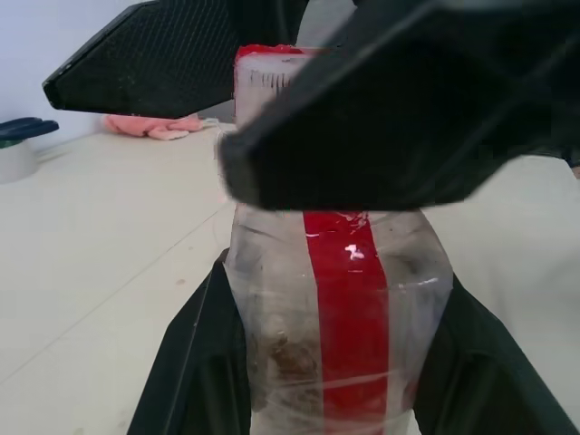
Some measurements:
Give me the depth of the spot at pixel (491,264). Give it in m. 0.308 m
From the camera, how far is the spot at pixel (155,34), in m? 0.081 m
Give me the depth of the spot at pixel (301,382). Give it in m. 0.064 m
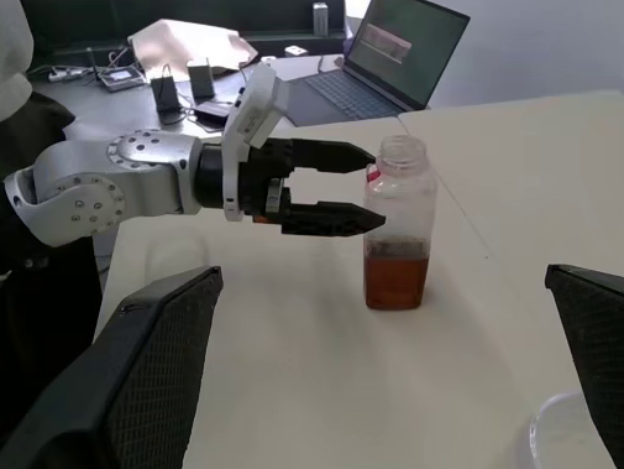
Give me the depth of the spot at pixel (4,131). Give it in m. 0.600 m
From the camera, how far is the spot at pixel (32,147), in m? 0.654 m
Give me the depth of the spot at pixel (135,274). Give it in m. 0.485 m
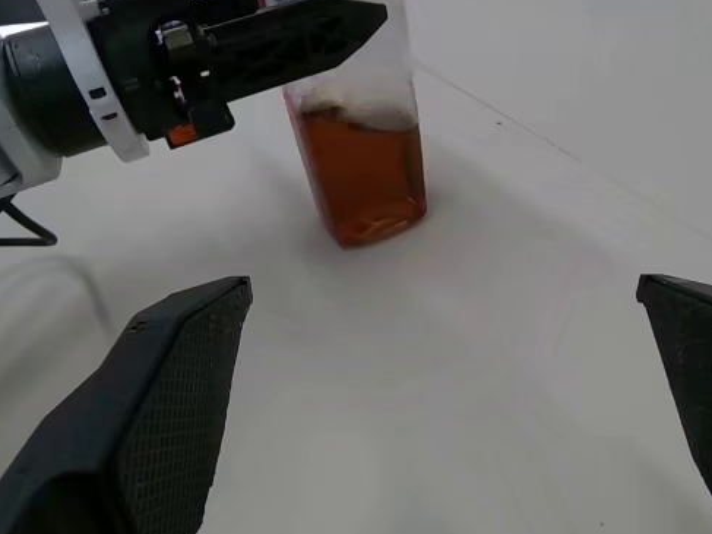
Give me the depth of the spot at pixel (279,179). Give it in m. 0.353 m
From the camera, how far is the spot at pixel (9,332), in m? 0.304 m
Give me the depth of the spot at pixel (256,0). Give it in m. 0.231 m
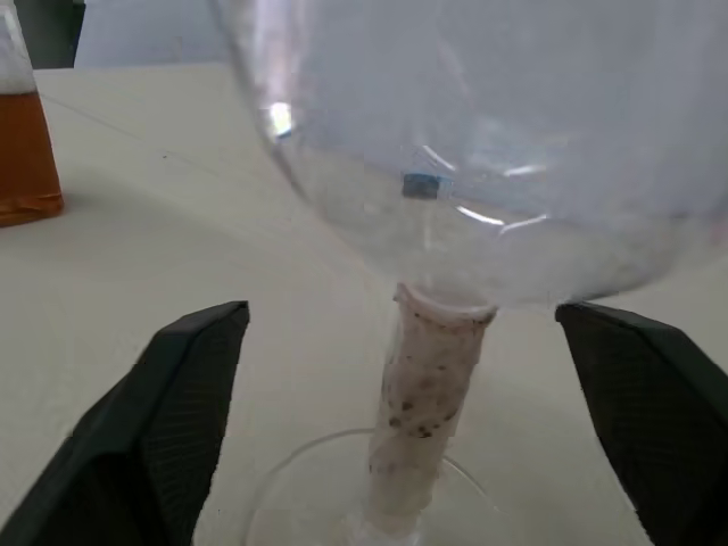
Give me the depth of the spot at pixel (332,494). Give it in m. 0.118 m
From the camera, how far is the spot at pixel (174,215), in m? 0.248 m
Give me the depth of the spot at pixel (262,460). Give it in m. 0.123 m
